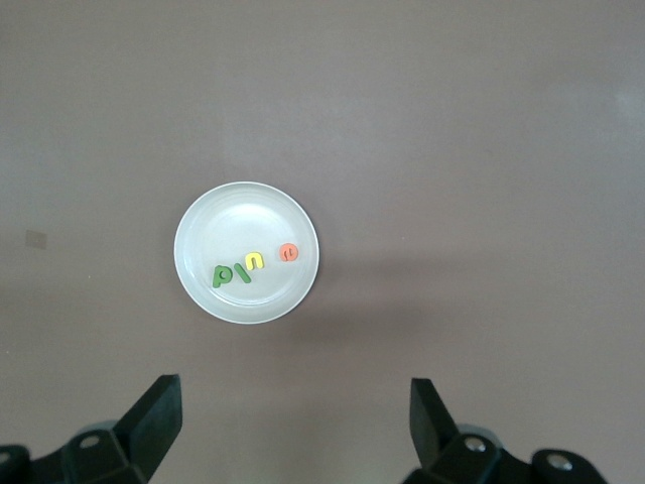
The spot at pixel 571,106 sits fifty-three centimetres from the camera.
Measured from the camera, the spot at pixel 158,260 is fifty-six centimetres away.
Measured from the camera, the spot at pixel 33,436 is sixty centimetres away.
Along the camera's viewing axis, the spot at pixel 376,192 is fifty-five centimetres out.
